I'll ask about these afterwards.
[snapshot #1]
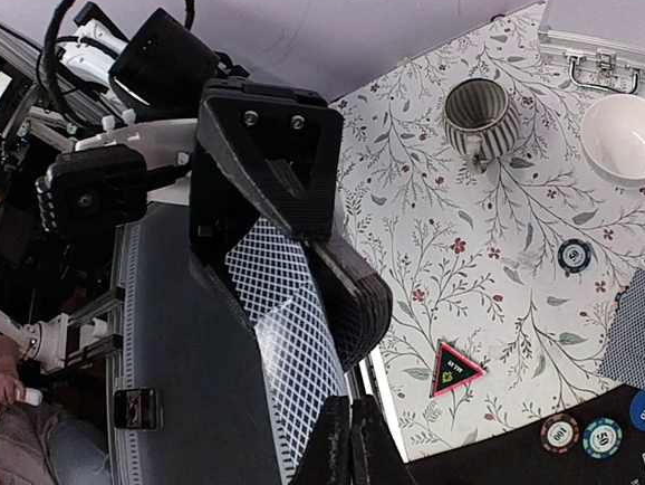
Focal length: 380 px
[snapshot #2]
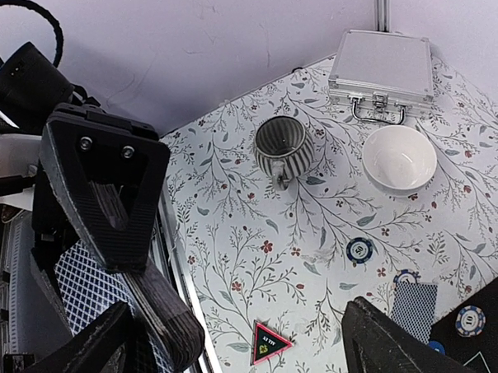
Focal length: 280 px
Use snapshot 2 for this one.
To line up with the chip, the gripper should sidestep right.
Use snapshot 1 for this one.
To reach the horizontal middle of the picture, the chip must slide left.
